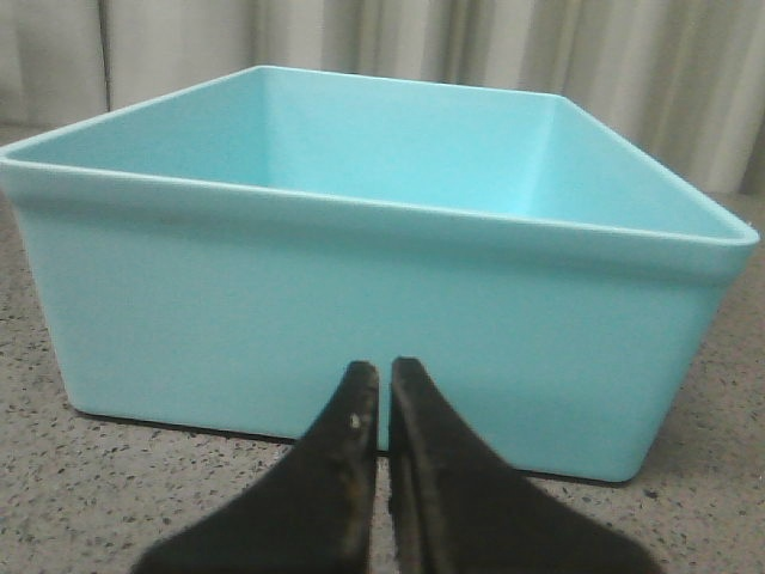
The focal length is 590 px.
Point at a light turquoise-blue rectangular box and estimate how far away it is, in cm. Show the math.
Location: (248, 232)
Edge pixels: (17, 214), (718, 305)
Span in the image = sqrt((718 - 17)^2 + (305 - 214)^2) = 707 px
Real span ≈ 21.7 cm
Depth = focal length * real span / span in the image = 590 * 21.7 / 707 = 18.1 cm
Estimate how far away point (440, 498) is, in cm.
6.5
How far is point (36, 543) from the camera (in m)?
0.18
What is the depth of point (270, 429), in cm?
22.0
